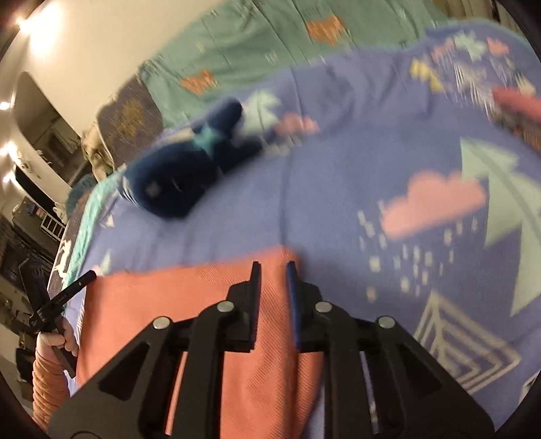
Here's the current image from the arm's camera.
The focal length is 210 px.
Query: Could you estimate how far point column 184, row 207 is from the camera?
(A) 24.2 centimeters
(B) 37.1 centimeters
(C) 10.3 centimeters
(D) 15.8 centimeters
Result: (A) 24.2 centimeters
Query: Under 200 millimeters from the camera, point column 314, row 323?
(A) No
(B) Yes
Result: (B) Yes
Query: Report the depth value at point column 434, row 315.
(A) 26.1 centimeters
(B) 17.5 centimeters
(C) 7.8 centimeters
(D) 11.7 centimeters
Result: (C) 7.8 centimeters
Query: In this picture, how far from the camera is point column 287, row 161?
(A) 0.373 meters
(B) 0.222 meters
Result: (B) 0.222 meters
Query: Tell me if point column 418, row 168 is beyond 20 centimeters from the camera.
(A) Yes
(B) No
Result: (B) No
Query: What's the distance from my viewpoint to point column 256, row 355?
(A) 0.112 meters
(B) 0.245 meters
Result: (A) 0.112 meters
